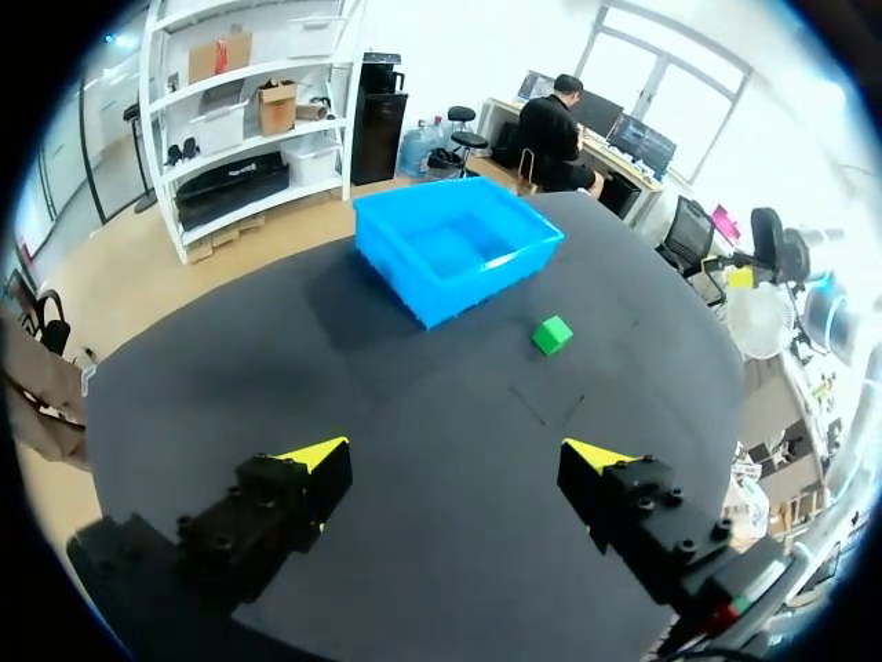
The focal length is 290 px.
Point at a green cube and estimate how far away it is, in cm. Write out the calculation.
Location: (553, 334)
Edge pixels: (539, 348), (564, 322)
Size in pixels = √((564 − 539)² + (348 − 322)²) = 36 px
Actual size ≈ 4.1 cm
Depth = focal length × actual size ÷ size in pixels = 290 × 4.1 ÷ 36 = 33.0 cm
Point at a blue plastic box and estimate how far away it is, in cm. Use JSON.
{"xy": [448, 242], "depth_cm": 39.2}
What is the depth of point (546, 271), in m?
0.417
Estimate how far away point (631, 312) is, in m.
0.423
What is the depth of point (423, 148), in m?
1.768
